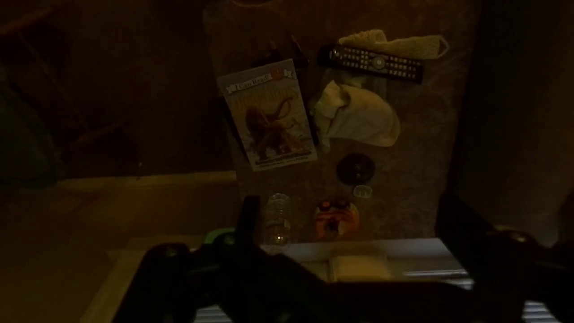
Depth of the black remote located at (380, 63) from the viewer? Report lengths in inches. I'd estimate 25.1 inches.
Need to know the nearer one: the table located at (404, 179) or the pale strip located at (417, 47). The pale strip is nearer.
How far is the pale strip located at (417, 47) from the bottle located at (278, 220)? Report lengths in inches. Around 18.3 inches.
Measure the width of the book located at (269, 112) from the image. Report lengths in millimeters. Around 162 millimeters, I'd say.
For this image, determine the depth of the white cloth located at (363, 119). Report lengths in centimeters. Around 68.8 centimeters.
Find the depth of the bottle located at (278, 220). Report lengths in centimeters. 75.9 centimeters from the camera.
